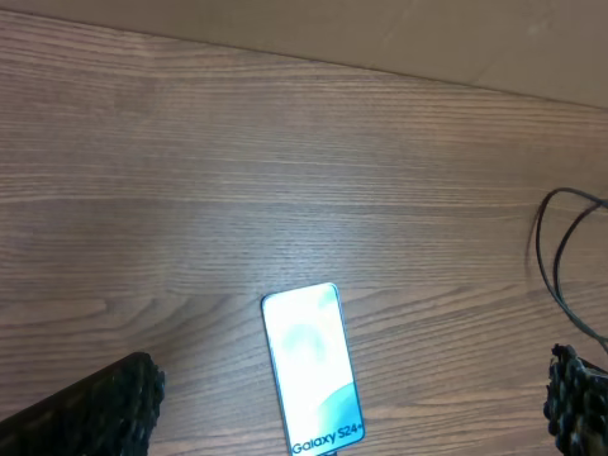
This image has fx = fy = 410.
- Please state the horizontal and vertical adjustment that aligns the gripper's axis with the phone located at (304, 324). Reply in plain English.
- Move the gripper 2.1 inches to the left and 7.4 inches down.
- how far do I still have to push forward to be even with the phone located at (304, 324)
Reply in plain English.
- I'd say 9.8 inches.
